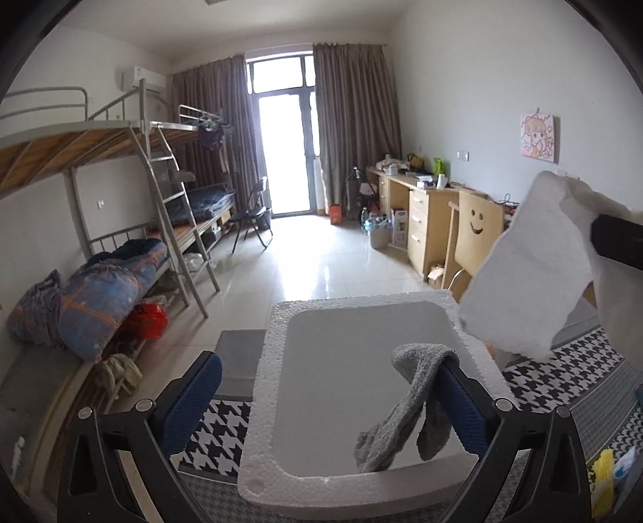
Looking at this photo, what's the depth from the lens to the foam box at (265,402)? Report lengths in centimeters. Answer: That's 13.9cm.
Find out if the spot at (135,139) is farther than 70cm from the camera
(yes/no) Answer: yes
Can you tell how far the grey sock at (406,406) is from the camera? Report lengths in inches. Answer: It's 3.4in away.
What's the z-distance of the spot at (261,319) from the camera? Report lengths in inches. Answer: About 64.6in from the camera.
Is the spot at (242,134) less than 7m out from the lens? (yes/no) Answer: yes
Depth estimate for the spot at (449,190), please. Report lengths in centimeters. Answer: About 153.3cm from the camera.
